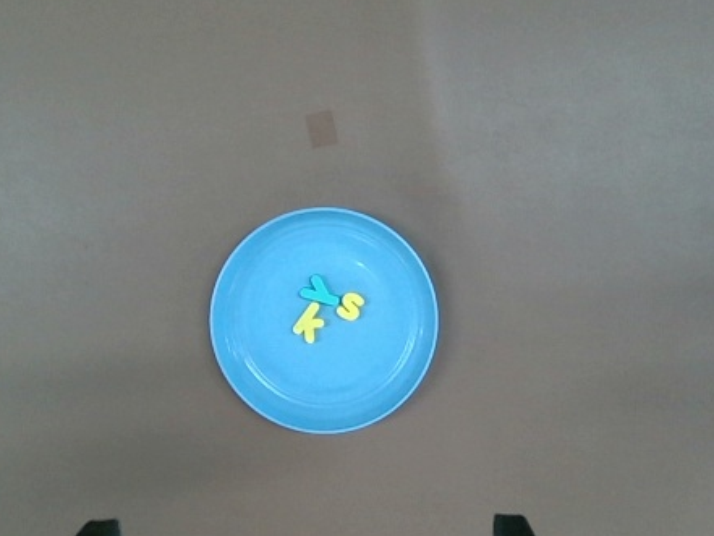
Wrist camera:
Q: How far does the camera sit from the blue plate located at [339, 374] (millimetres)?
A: 566 millimetres
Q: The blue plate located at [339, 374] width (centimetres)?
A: 20 centimetres
